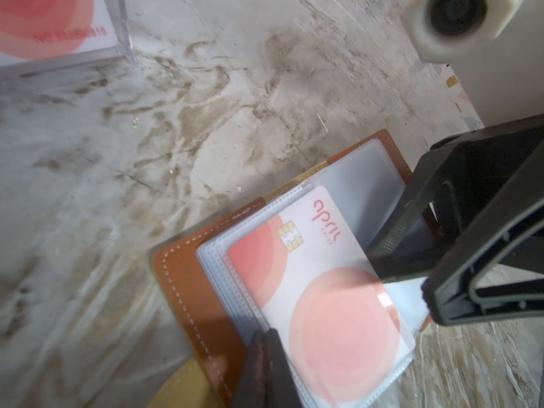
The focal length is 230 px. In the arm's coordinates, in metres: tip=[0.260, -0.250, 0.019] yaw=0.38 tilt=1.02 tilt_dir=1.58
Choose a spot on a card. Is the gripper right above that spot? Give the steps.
Card: pixel (301, 264)
Where the gripper would land: (249, 346)
Offset right in the picture ~ 0.012 m
Offset up in the picture ~ 0.031 m
Picture right, in the arm's axes = (cos(yaw), sin(yaw)) = (cos(0.38), sin(0.38)) = (0.929, 0.371)
Picture up, in the arm's axes = (-sin(yaw), cos(yaw)) = (-0.371, 0.929)
Move = offset right * picture right + offset up * picture up = 0.012 * (0.929, 0.371) + 0.031 * (-0.371, 0.929) = (0.000, 0.033) m
Target = tip + move = (0.260, -0.250) + (0.000, 0.033) = (0.260, -0.217) m
Length of the move = sqrt(0.000**2 + 0.033**2) = 0.033 m
Lined up (within 0.02 m)? 0.033 >= 0.02, so no
